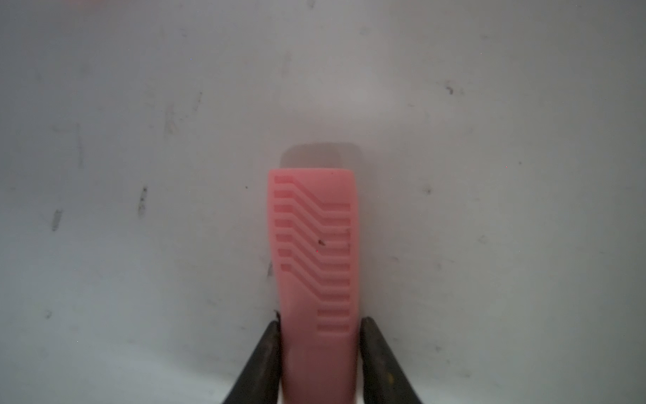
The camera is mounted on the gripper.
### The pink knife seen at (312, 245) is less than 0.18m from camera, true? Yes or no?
Yes.

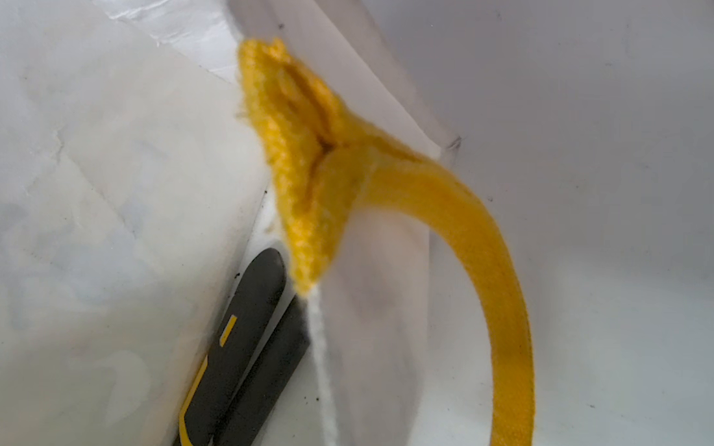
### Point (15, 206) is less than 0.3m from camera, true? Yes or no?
Yes.

